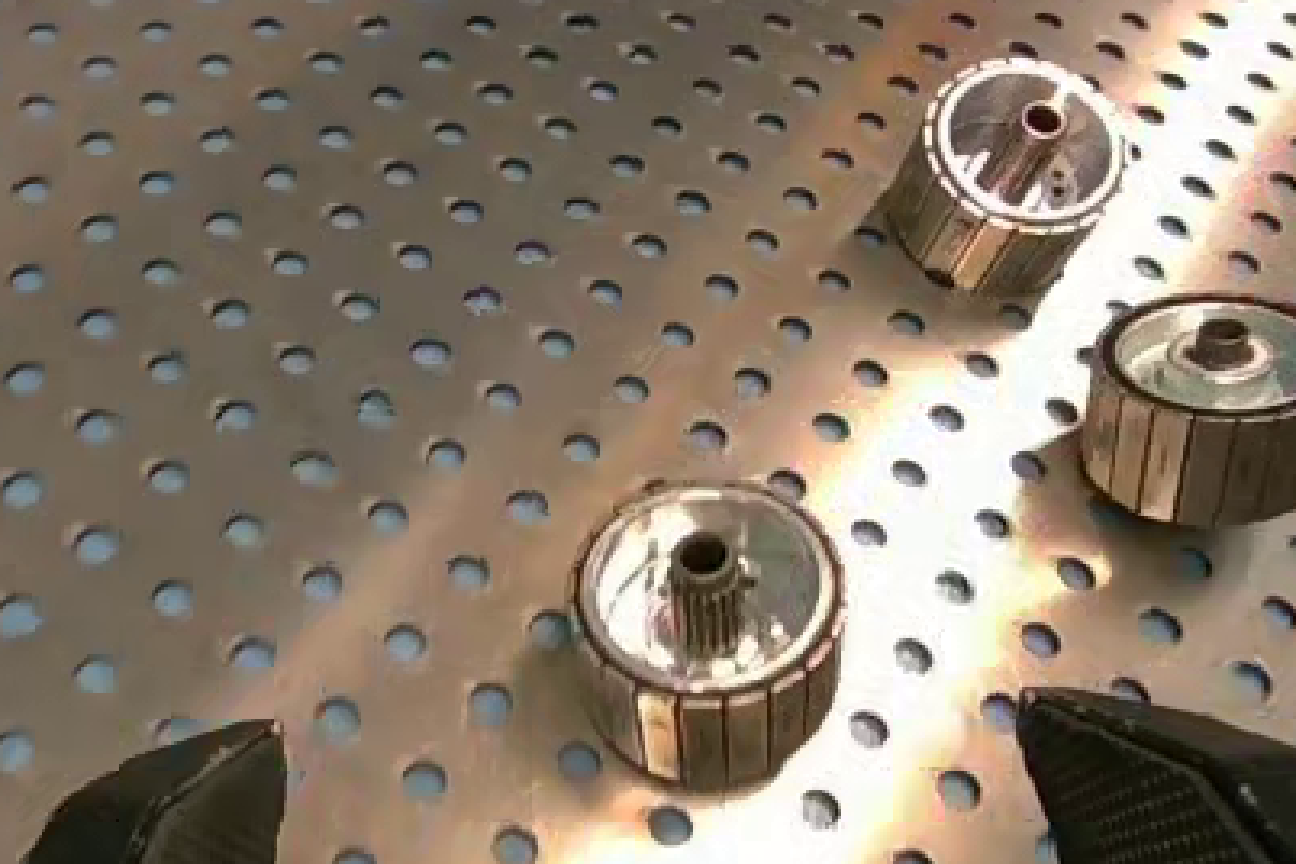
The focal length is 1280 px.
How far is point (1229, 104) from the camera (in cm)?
31.1
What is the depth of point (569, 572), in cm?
22.4
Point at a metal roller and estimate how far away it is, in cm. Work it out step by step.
Pixel: (1217, 388)
Edges: (1205, 527), (1229, 297)
Span in pixels = sqrt((1229 - 1205)**2 + (527 - 297)**2) = 231 px
True span ~ 4.4 cm
Distance = focal length * true span / span in pixels = 1280 * 4.4 / 231 = 24.4 cm
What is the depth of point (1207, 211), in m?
0.289
